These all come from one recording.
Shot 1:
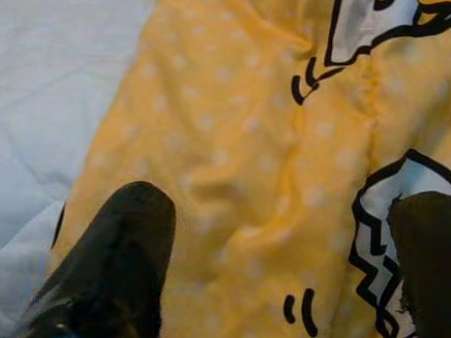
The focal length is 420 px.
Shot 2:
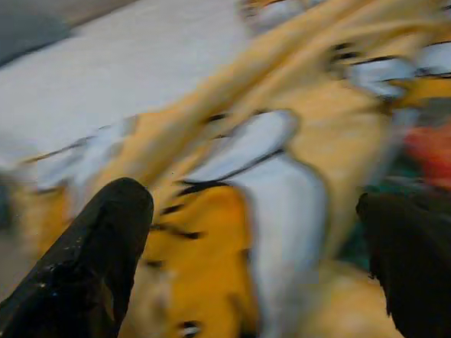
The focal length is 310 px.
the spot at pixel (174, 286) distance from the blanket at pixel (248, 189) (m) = 0.090
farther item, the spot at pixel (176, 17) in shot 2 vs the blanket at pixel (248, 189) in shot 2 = spot at pixel (176, 17) in shot 2
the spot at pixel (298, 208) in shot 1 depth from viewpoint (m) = 0.218
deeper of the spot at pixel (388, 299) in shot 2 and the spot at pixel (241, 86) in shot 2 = spot at pixel (241, 86) in shot 2
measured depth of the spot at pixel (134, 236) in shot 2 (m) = 0.090
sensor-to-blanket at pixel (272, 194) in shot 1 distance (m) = 0.234
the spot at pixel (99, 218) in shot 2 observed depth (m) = 0.074
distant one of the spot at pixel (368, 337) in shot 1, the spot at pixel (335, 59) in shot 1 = spot at pixel (335, 59) in shot 1
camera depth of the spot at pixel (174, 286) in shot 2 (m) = 0.227
